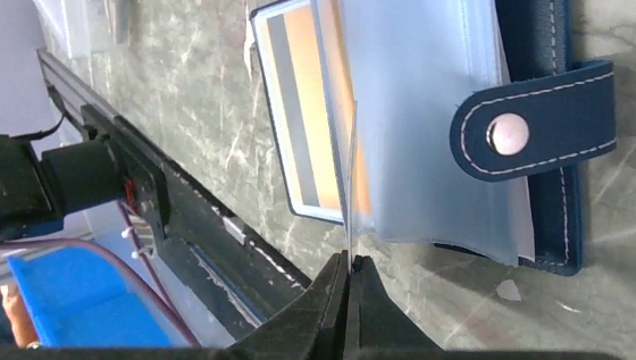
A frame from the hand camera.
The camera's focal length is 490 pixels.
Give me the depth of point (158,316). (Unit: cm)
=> 64.4 cm
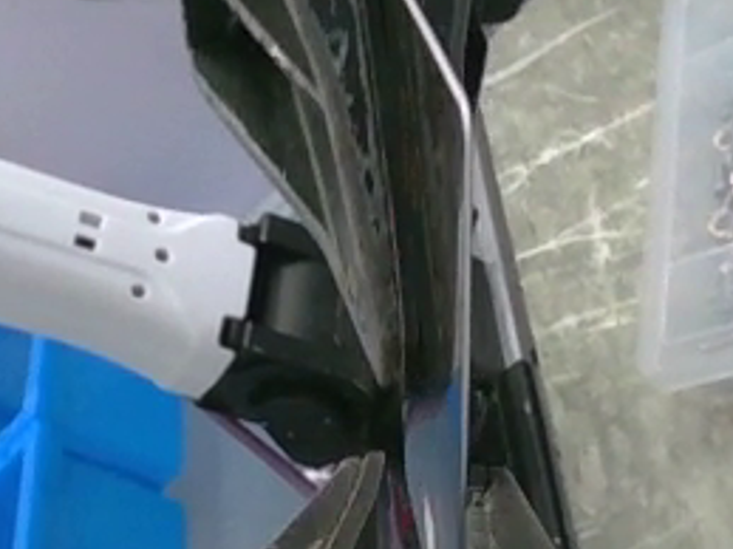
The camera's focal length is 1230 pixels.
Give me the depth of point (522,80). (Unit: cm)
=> 70.2 cm
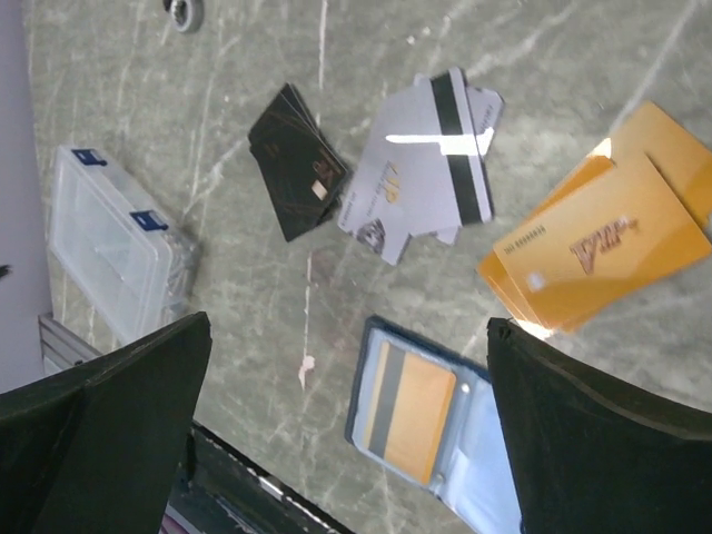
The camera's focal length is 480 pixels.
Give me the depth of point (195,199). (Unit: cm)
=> 43.9 cm
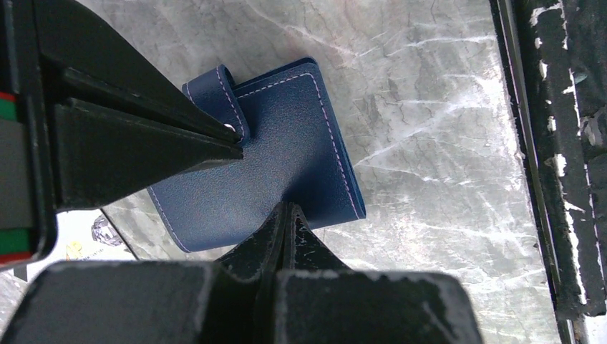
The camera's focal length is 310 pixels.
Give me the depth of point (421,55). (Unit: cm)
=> 12.8 cm
